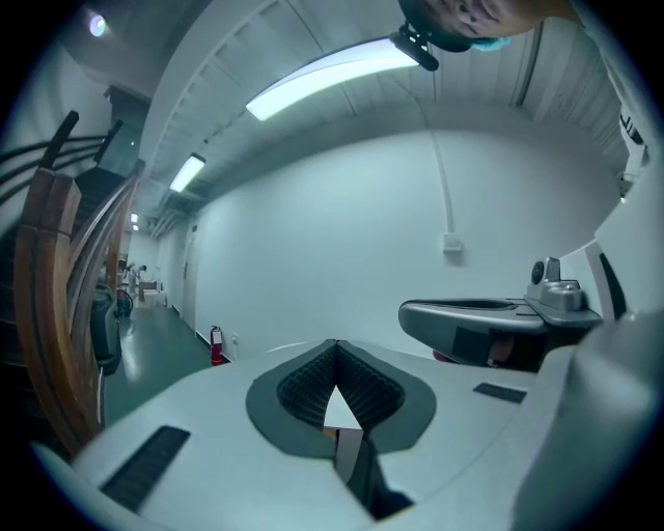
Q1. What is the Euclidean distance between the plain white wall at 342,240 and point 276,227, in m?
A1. It's about 0.622 meters.

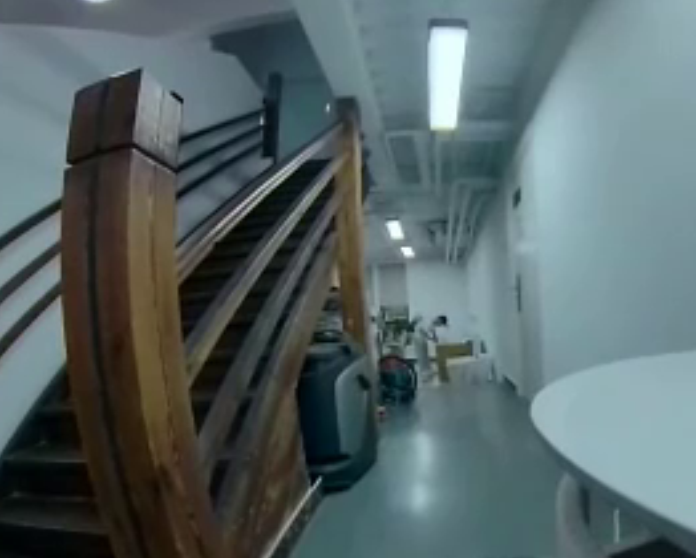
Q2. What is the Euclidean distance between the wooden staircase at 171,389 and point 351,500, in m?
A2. It's about 1.257 meters.

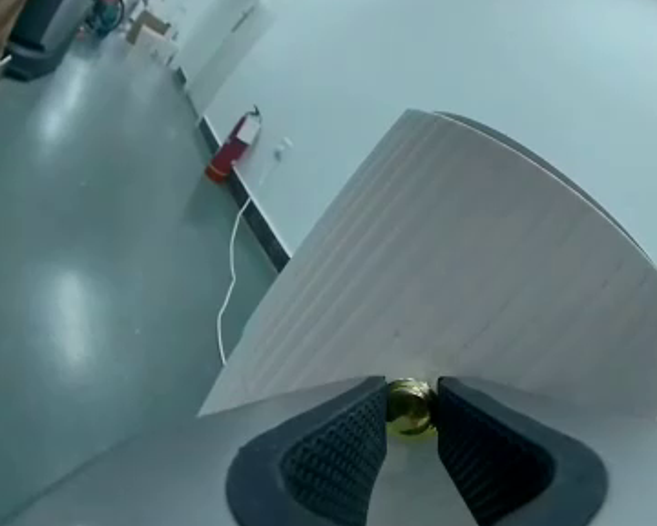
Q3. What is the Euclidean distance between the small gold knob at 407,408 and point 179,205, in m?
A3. It's about 1.299 meters.

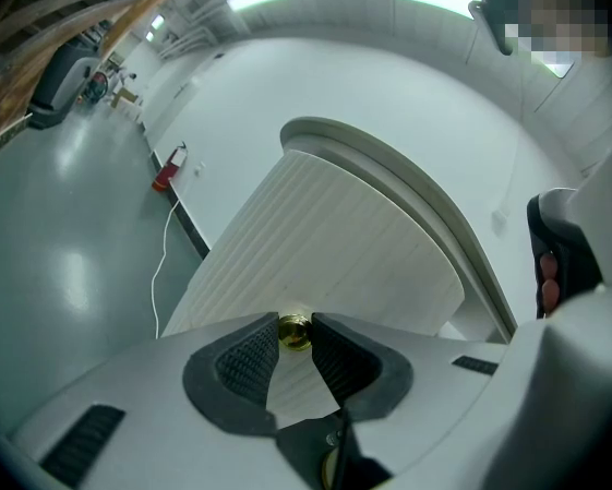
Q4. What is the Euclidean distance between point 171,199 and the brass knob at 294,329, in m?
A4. It's about 1.510 meters.

